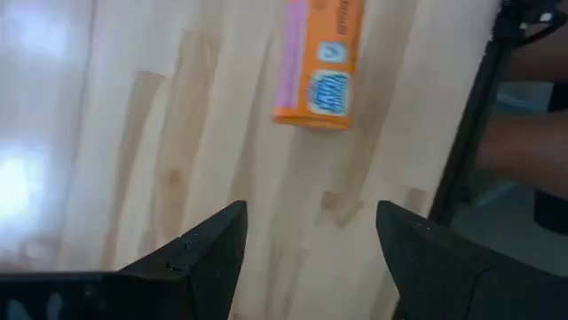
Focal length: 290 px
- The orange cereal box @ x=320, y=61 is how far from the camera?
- Approximately 5.7 inches
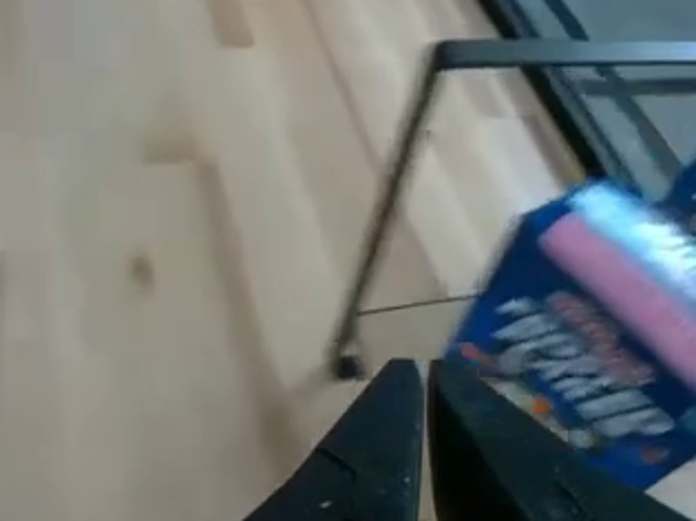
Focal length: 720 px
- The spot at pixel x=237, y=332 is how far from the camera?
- Approximately 13.4 inches
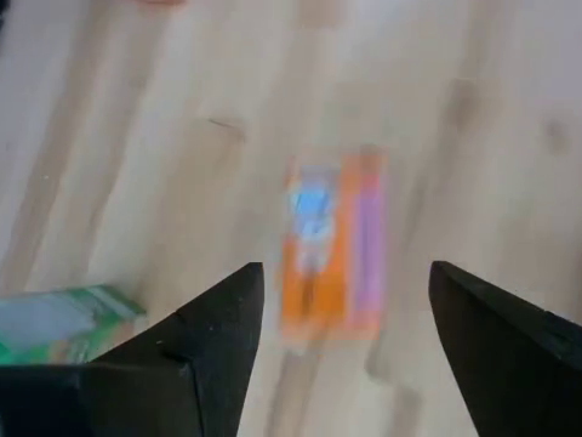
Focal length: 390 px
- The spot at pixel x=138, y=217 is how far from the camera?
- Approximately 12.1 inches
